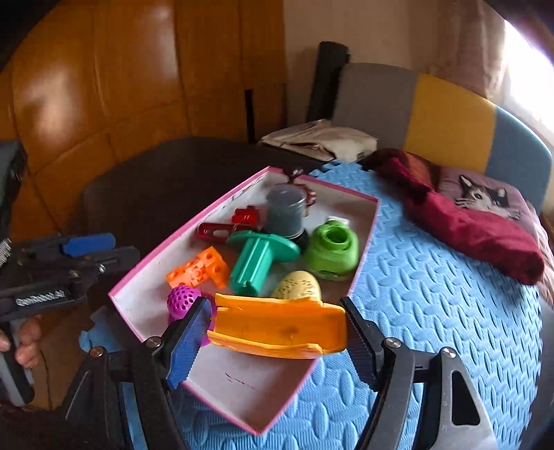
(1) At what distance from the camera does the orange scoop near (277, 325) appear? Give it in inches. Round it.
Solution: It's roughly 4 in from the lens.
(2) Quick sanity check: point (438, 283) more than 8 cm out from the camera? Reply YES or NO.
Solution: YES
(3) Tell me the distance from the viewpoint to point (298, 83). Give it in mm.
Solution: 1117 mm.
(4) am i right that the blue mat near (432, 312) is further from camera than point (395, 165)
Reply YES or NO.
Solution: NO
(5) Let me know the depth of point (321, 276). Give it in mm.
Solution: Depth: 192 mm.
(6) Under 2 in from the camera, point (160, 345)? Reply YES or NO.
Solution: NO
